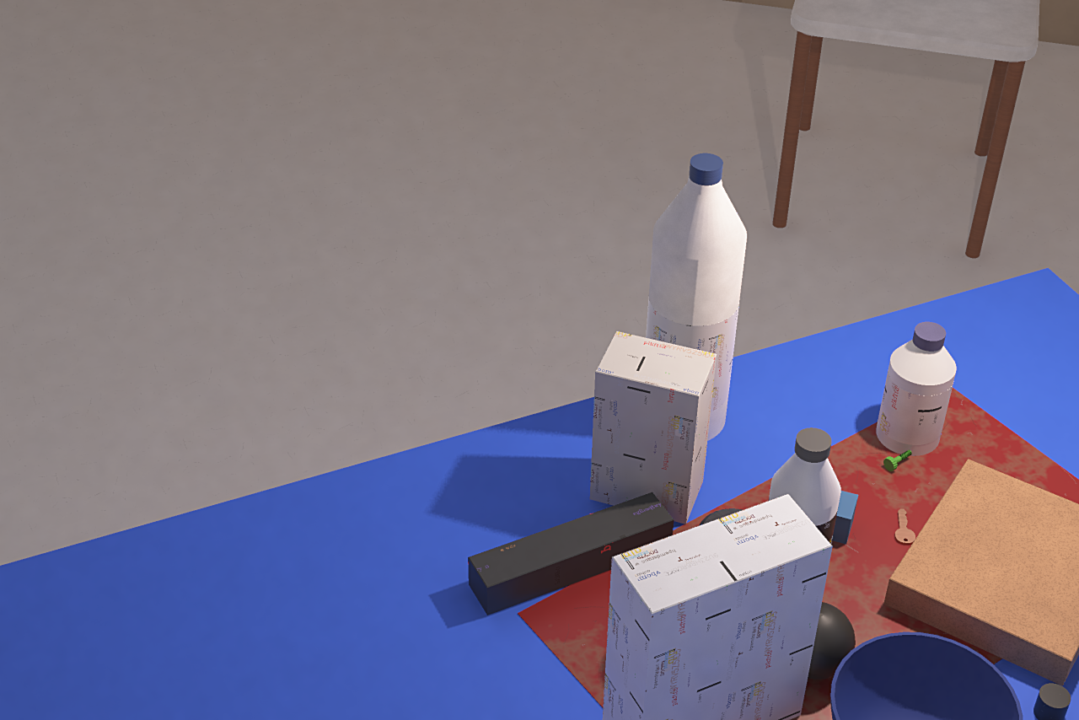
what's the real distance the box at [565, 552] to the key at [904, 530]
1.1 feet

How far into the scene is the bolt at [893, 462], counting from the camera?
5.1 feet

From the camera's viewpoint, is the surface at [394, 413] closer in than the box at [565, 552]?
no

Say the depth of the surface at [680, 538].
3.9 feet

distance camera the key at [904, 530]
4.9 feet

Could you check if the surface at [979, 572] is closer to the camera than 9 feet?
yes

